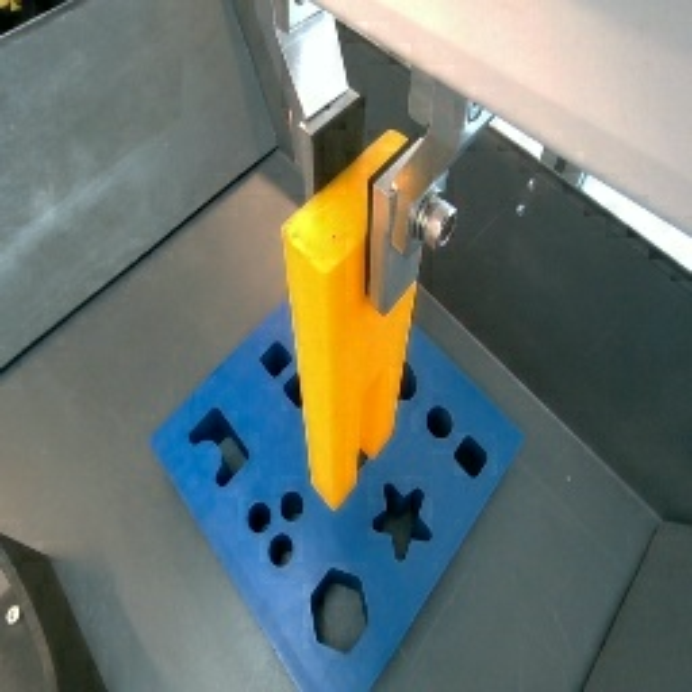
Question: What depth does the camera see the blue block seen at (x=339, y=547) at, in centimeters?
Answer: 32.1 centimeters

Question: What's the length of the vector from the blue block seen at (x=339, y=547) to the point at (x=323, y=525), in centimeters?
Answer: 1.8 centimeters

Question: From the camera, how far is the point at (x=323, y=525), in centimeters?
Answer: 32.8 centimeters

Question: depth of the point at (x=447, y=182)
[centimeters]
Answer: 41.4 centimeters

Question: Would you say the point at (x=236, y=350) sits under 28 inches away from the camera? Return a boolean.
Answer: True

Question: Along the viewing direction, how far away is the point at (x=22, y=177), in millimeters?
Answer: 438 millimeters

